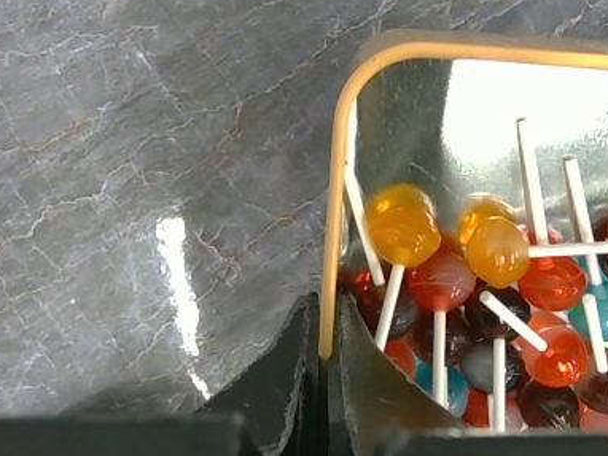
Prompt: Let me know whether pixel (276,78) is farther from the camera than 100 mm. Reply YES or NO.
Response: YES

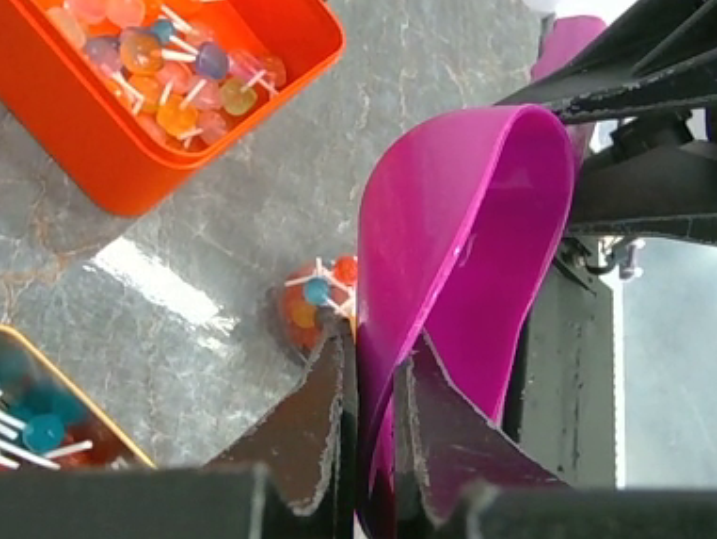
Prompt: Let me know whether pixel (230,238) is farther from the camera than 300 mm. Reply YES or NO.
Response: YES

